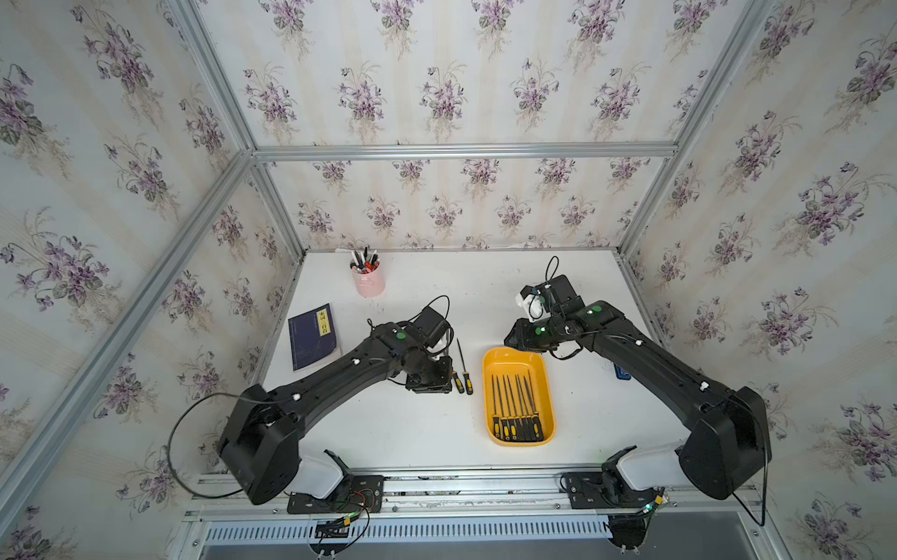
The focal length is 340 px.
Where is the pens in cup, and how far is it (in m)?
(363, 263), 1.063 m
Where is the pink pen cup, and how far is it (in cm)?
(371, 284), 103.8 cm
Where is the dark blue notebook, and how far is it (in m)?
(312, 332), 1.002 m
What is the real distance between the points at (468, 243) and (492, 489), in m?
0.782
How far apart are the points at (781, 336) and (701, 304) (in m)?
0.225
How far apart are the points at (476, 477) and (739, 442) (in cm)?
51.6
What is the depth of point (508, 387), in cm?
90.2
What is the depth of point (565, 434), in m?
0.837
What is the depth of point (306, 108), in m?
0.889
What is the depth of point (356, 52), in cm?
80.4
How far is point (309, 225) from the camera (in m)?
1.184
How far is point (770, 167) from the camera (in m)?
0.729
